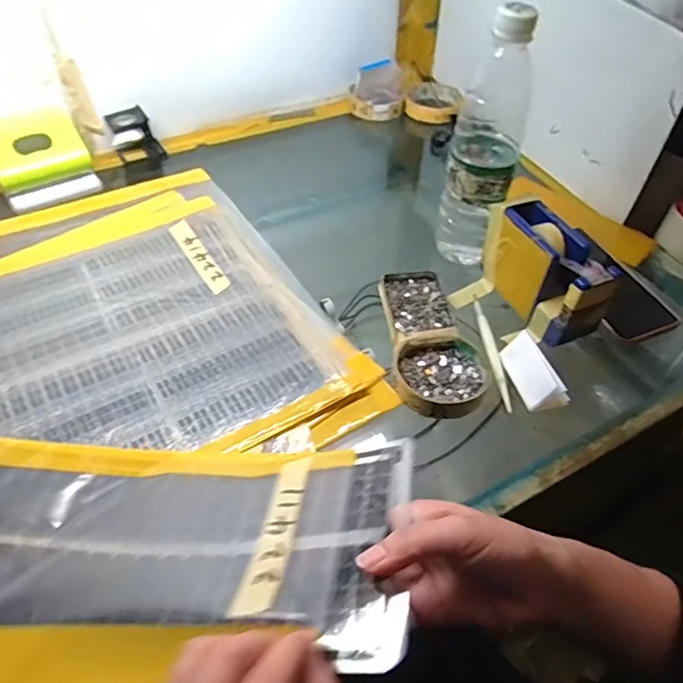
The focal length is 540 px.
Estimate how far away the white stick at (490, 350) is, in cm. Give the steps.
Edges: (474, 300), (512, 412)
True size: about 10.9 cm
Size in pixels = sqrt((512 - 474)^2 + (412 - 300)^2) = 118 px
Distance from the camera = focal length * true size / size in pixels = 540 * 10.9 / 118 = 49.9 cm
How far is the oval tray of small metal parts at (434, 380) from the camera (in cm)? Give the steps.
Edges: (392, 374), (487, 374)
True size: about 8.2 cm
Size in pixels = 487 - 392 = 95 px
Distance from the camera = focal length * true size / size in pixels = 540 * 8.2 / 95 = 46.6 cm
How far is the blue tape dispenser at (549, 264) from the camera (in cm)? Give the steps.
Edges: (501, 209), (609, 306)
True size: about 13.6 cm
Size in pixels = sqrt((609 - 501)^2 + (306 - 209)^2) = 145 px
Distance from the camera = focal length * true size / size in pixels = 540 * 13.6 / 145 = 50.6 cm
